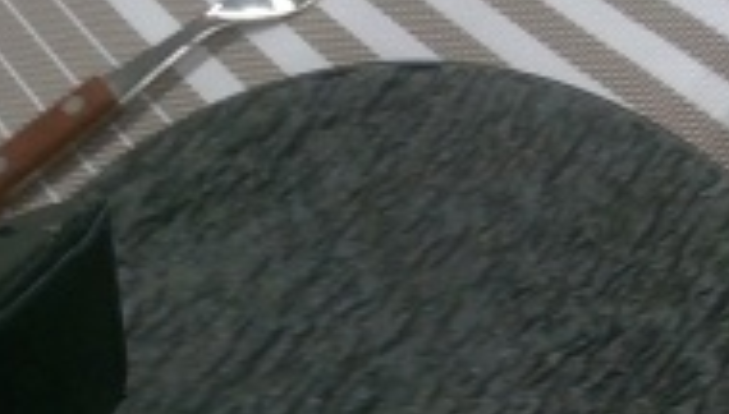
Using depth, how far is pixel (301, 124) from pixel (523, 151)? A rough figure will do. 6 cm.
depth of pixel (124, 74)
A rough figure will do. 25 cm.
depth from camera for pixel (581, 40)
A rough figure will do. 23 cm.
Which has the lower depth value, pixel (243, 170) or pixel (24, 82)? Pixel (243, 170).
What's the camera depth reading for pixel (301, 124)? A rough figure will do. 21 cm.
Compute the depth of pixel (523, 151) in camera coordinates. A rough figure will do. 20 cm.
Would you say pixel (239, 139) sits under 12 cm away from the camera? No.
